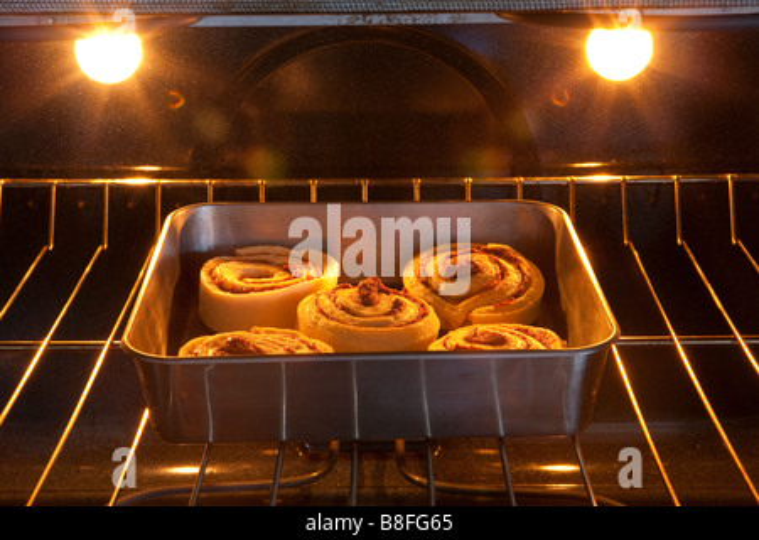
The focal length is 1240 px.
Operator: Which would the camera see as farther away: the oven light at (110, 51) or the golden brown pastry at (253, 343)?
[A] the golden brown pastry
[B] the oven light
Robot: [B] the oven light
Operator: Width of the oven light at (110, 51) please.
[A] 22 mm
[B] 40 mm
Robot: [B] 40 mm
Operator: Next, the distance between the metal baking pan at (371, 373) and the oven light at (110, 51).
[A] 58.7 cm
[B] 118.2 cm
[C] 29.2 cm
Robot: [C] 29.2 cm
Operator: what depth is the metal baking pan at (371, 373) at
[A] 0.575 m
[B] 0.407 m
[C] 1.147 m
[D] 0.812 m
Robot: [A] 0.575 m
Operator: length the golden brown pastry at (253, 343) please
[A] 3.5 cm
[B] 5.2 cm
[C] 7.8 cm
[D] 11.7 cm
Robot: [C] 7.8 cm
